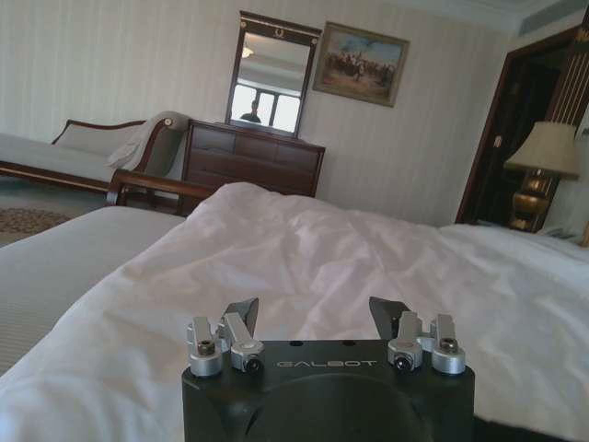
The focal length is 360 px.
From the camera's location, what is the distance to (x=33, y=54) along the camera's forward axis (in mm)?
3240

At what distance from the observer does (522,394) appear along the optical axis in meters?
0.45

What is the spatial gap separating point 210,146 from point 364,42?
1.75 meters

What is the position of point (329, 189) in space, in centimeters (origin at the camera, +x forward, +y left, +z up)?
(368.3, -33.7, 37.1)

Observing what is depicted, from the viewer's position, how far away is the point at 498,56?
348.8 cm

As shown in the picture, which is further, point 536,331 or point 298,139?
point 298,139

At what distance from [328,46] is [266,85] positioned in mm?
675

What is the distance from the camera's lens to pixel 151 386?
0.30m

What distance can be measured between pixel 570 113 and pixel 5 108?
4.68 meters

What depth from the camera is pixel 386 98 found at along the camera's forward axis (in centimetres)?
350.9

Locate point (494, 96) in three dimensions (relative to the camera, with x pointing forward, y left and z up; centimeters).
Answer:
(351.5, -192.9, 126.4)

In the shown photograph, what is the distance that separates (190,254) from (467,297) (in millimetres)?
553

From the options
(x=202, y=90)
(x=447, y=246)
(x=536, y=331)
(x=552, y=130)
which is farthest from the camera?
(x=202, y=90)

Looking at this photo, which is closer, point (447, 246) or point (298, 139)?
point (447, 246)

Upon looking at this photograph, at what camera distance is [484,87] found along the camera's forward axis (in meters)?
3.55

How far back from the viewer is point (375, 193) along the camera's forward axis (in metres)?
3.72

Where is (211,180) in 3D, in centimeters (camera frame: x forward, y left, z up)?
(309.9, 72.8, 39.1)

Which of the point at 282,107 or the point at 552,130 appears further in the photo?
the point at 282,107

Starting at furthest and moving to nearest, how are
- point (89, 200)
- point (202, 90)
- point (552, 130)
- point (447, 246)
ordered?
1. point (202, 90)
2. point (89, 200)
3. point (552, 130)
4. point (447, 246)

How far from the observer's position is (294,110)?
3.46 meters

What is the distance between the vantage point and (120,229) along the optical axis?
1248 mm

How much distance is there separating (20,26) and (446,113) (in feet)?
13.10

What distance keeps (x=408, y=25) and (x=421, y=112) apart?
809mm
